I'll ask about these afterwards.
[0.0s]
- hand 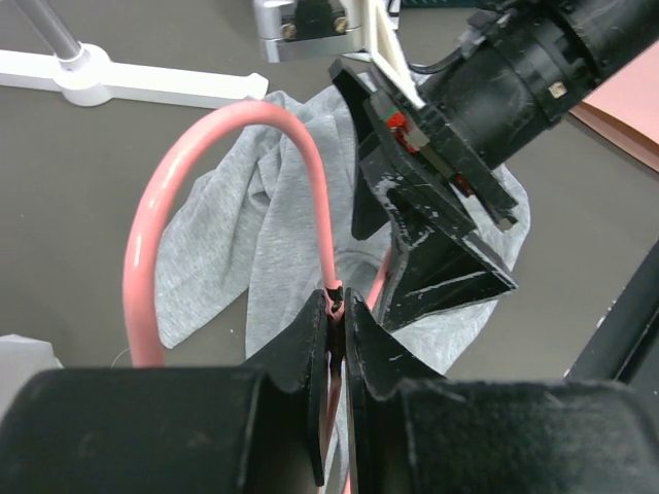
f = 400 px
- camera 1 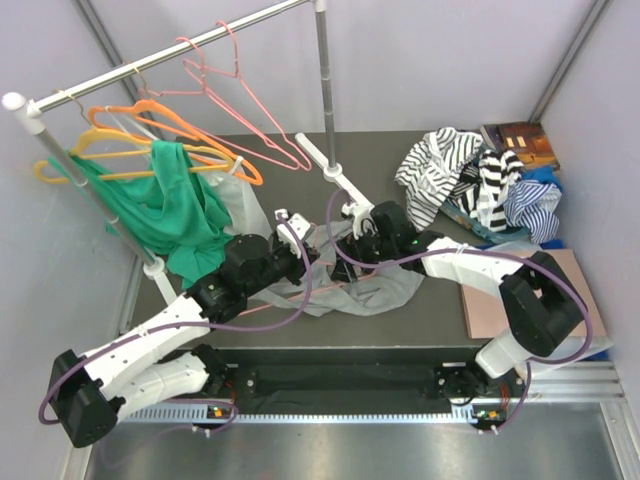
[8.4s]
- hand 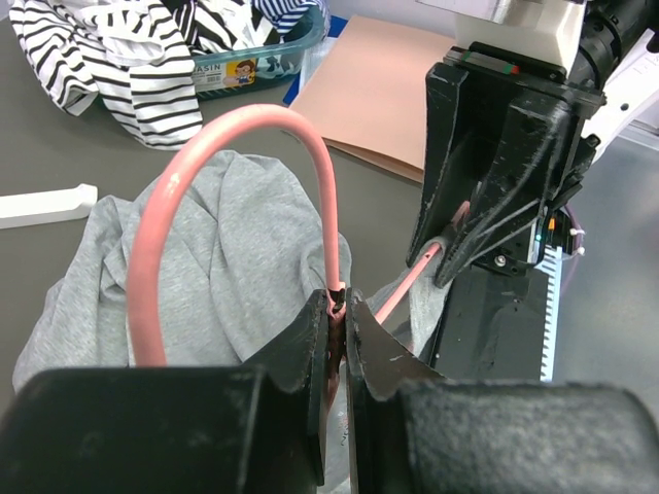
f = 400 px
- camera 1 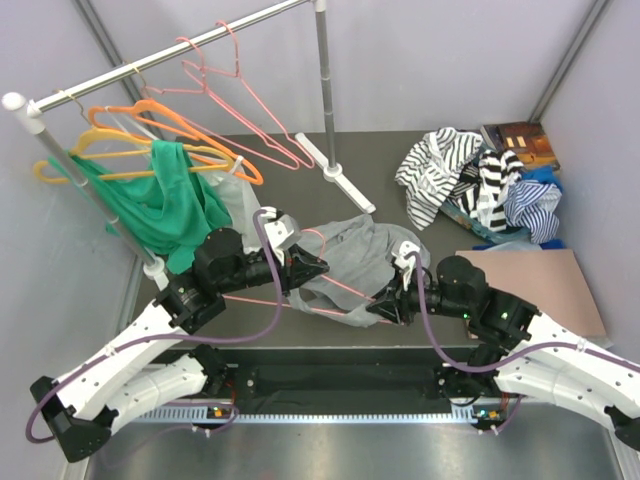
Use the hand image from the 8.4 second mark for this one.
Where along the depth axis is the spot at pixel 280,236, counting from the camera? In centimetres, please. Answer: about 45.4 centimetres
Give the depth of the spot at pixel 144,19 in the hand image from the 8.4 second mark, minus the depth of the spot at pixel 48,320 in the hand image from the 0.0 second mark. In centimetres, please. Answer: 12.4 centimetres
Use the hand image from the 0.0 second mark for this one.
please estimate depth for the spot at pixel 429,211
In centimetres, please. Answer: about 15.4 centimetres
